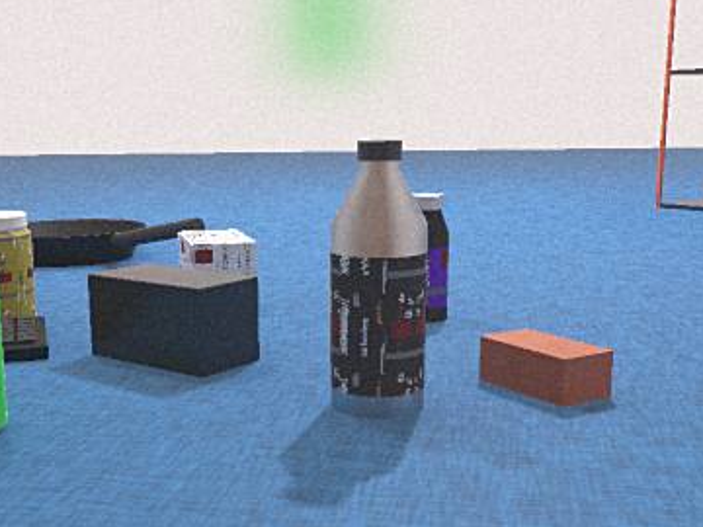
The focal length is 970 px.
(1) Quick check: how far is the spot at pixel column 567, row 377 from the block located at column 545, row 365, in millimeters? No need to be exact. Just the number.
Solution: 18
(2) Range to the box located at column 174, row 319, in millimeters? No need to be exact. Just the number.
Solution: 758
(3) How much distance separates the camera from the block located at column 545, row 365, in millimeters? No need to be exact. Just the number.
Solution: 695
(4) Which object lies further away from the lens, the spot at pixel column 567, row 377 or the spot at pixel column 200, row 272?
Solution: spot at pixel column 200, row 272
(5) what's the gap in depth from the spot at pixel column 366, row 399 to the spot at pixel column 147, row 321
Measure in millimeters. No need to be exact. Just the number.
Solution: 124
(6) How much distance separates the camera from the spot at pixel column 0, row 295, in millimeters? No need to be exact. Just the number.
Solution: 912
